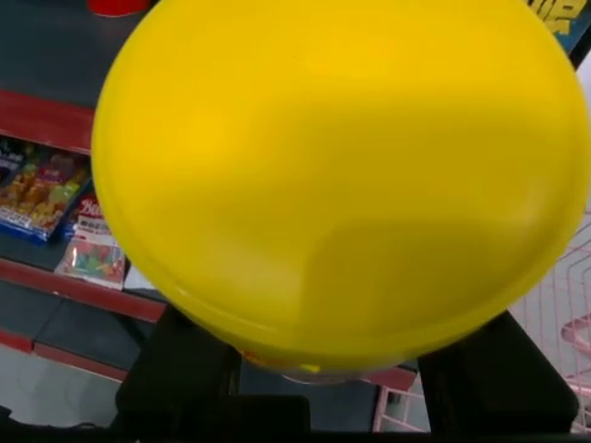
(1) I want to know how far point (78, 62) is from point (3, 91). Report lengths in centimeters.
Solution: 7.0
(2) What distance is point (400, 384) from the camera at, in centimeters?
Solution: 65.4
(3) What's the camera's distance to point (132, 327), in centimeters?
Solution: 105.2
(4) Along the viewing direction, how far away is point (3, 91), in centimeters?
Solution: 35.9
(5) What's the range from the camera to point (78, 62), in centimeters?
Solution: 38.8
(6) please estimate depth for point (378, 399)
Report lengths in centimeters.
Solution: 96.9
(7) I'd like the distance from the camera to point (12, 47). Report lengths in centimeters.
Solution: 40.1
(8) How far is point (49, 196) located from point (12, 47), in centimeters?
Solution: 41.9
